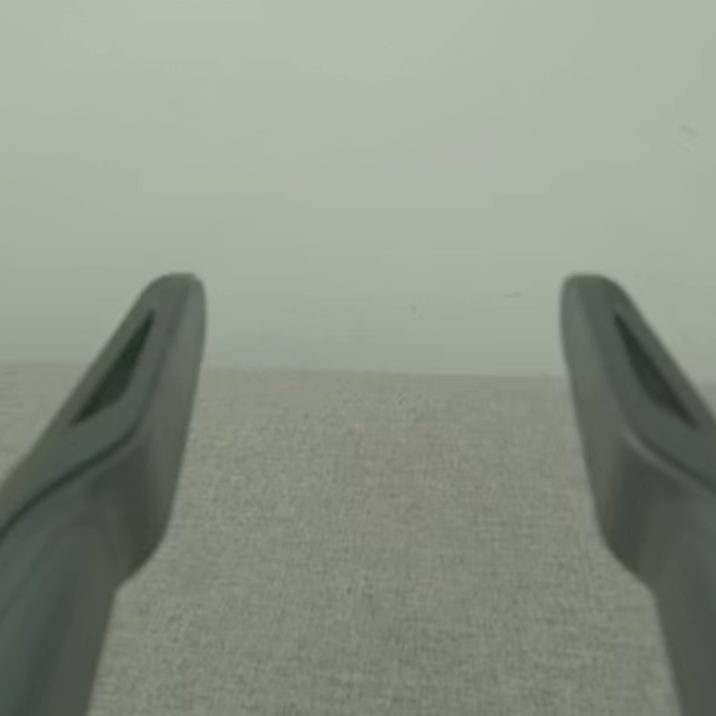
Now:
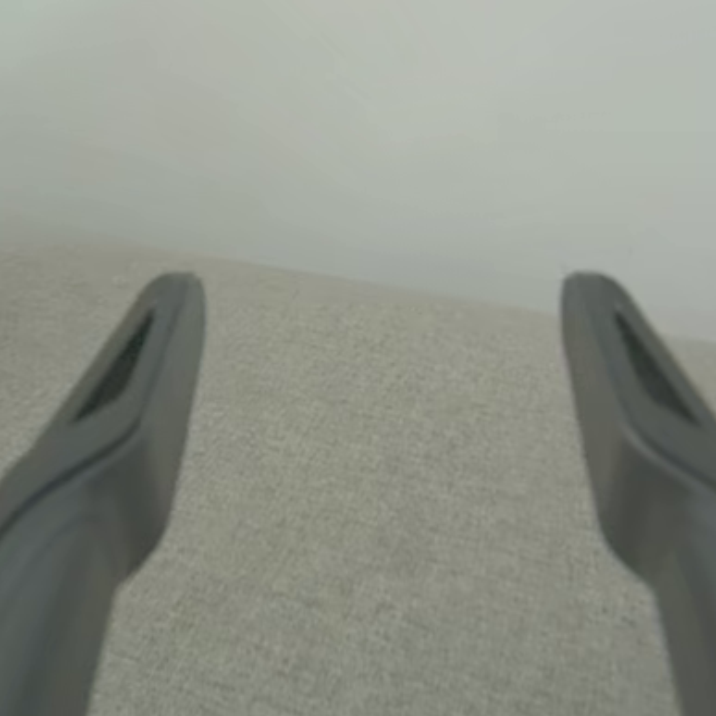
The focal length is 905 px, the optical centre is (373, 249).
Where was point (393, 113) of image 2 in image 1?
[193, 215]
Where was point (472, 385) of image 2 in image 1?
[260, 437]
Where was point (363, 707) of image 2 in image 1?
[158, 693]
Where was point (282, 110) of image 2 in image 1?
[93, 223]
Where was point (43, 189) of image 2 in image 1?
out of view
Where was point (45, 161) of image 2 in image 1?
out of view
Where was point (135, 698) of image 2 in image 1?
out of view
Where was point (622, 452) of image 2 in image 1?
on the gripper
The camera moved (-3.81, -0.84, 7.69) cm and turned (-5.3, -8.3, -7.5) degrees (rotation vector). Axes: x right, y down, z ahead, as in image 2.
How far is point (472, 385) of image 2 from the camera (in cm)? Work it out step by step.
Same point in image 1: (260, 437)
Lens distortion: small
Without the rotation = (260, 437) rotated by (5.3, 8.3, 7.5) degrees = (374, 342)
Parallax in x = 374 − 472 = -98 px
Pixels from centre = 374 − 373 = 1 px
Depth = (focal length × move right − pixels from centre × move ahead) ÷ parallax = (905 × (-3.81) − 1 × 7.69) ÷ (-98) = (-3448.05 − 7.69) ÷ (-98) = -3455.74 ÷ (-98) = 35.3 cm
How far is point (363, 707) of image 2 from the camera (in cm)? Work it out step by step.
Same point in image 1: (158, 693)
Lens distortion: small
Without the rotation = (158, 693) rotated by (5.3, 8.3, 7.5) degrees = (251, 562)
Parallax in y = 562 − 707 = -145 px
Pixels from centre = 562 − 249 = 313 px
Depth = (focal length × move down − pixels from centre × move ahead) ÷ parallax = (905 × (-0.84) − 313 × 7.69) ÷ (-145) = (-760.2 − 2406.97) ÷ (-145) = -3167.17 ÷ (-145) = 21.8 cm
